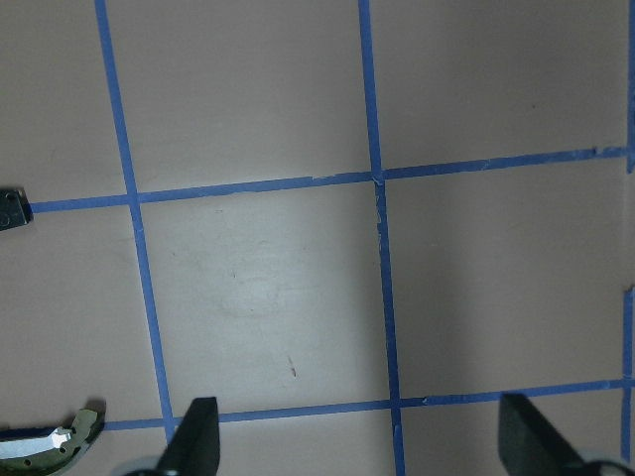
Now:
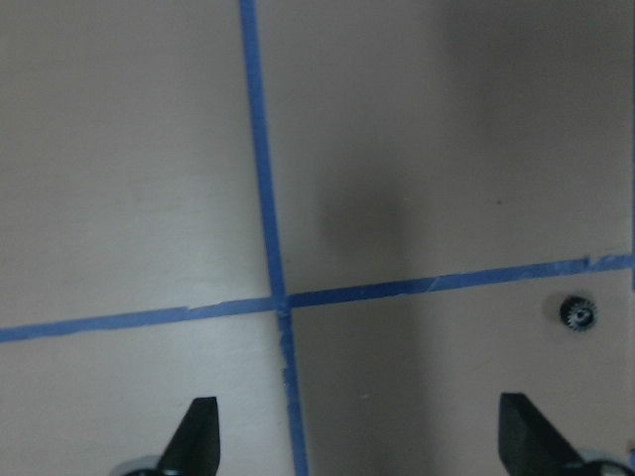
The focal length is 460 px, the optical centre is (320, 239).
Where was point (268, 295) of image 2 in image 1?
[369, 169]
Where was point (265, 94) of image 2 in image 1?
[376, 25]
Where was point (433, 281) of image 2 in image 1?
[486, 162]
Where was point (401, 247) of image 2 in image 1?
[465, 137]
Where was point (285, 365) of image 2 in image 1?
[379, 221]
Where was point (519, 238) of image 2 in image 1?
[548, 132]
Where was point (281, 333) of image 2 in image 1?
[377, 197]
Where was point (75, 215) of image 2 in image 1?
[239, 108]
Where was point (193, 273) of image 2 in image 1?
[318, 152]
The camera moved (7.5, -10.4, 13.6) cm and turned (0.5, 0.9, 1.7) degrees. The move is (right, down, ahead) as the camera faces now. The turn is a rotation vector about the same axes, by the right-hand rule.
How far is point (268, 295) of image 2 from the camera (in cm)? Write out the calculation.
Same point in image 1: (369, 169)
Lens distortion: small
With the camera's turn undone = (369, 169) rotated by (-0.5, -0.9, -1.7) degrees = (360, 172)
Disparity in y = 172 - 295 = -123 px
Pixels from centre = 172 - 239 = -67 px
Depth = (focal length * move down - pixels from centre * move ahead) / disparity = (460 * (-10.4) - (-67) * 13.6) / (-123) = (-4784 - (-911.2)) / (-123) = -3872.8 / (-123) = 31.5 cm
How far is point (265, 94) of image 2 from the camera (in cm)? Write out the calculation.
Same point in image 1: (376, 25)
Lens distortion: small
With the camera's turn undone = (376, 25) rotated by (-0.5, -0.9, -1.7) degrees = (362, 29)
Disparity in x = 362 - 265 = 97 px
Pixels from centre = 362 - 320 = 42 px
Depth = (focal length * move right - pixels from centre * move ahead) / disparity = (460 * 7.5 - 42 * 13.6) / 97 = (3450 - 571.2) / 97 = 2878.8 / 97 = 29.7 cm
